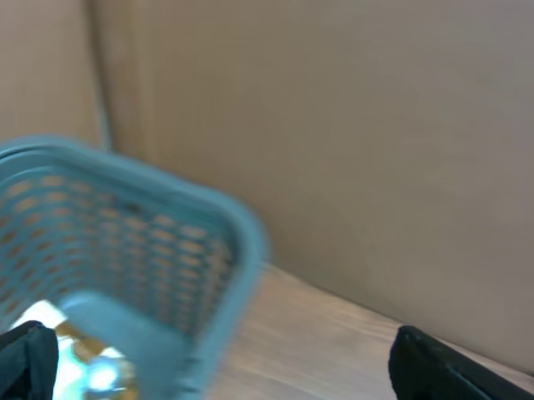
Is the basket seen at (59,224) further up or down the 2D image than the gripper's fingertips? Up.
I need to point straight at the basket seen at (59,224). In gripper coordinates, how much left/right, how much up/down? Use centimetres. 19.6 centimetres left / 14.7 centimetres down.
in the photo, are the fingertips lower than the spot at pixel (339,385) No.
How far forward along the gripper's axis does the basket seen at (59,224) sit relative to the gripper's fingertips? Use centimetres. About 33.5 centimetres.
